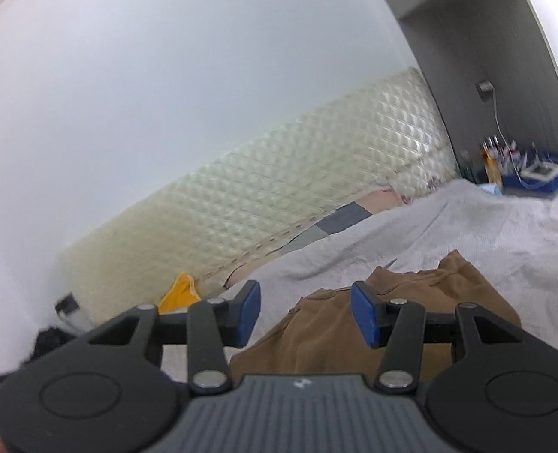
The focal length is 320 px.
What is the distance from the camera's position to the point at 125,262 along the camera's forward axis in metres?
1.177

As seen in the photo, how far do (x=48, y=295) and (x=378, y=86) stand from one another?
71.44 inches

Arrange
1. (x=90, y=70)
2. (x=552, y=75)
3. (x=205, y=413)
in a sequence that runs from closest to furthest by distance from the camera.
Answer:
(x=205, y=413)
(x=552, y=75)
(x=90, y=70)

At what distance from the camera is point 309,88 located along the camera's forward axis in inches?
48.82

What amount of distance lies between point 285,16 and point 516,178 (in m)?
1.240

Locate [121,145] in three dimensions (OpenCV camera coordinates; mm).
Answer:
(-668, -329, 1191)

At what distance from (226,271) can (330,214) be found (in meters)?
0.459

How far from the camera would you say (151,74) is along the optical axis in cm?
115.3

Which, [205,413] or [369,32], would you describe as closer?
[205,413]

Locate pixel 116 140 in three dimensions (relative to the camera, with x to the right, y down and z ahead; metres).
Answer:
(-0.689, -0.351, 1.184)

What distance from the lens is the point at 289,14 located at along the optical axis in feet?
3.835

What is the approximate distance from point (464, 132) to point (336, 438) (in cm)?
156.7

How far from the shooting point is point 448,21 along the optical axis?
1.147m

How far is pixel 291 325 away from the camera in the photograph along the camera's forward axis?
2.148 ft

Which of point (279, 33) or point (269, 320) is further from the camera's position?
point (279, 33)

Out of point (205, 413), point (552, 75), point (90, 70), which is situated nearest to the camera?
point (205, 413)

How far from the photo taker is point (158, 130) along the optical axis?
120.3 centimetres

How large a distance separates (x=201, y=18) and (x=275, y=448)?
1.465 metres

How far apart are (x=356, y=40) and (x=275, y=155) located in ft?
2.193

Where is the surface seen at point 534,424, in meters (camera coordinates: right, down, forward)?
(0.045, 0.037, 0.035)

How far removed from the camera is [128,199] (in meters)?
1.230

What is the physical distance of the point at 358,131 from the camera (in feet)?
3.912

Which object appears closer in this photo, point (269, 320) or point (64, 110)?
point (269, 320)
